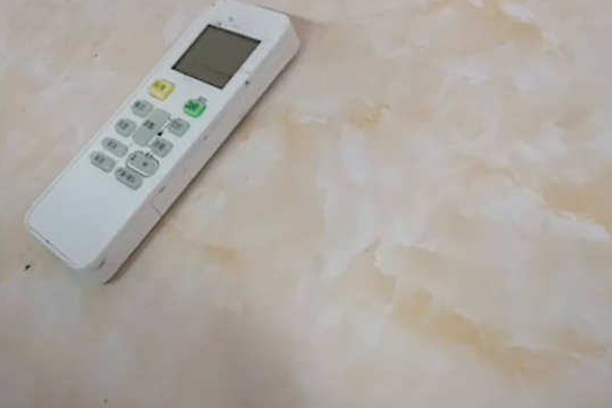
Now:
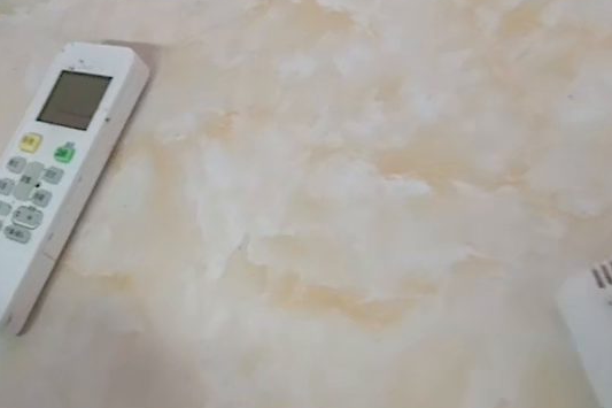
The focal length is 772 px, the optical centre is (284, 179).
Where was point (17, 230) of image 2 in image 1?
[129, 174]
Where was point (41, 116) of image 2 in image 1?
[177, 66]
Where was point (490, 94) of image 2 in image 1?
out of view
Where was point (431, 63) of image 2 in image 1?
out of view
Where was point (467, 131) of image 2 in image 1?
out of view
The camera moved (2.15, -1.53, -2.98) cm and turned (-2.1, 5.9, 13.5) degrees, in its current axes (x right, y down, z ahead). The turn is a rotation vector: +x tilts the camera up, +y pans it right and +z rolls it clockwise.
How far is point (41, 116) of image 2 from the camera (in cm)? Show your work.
In image 1: (177, 66)
Lens distortion: small, but non-square pixels can throw off triangulation
Estimated depth ≈ 35.9 cm
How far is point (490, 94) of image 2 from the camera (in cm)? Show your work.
In image 1: out of view, so can't triangulate
Estimated depth ≈ 26.6 cm
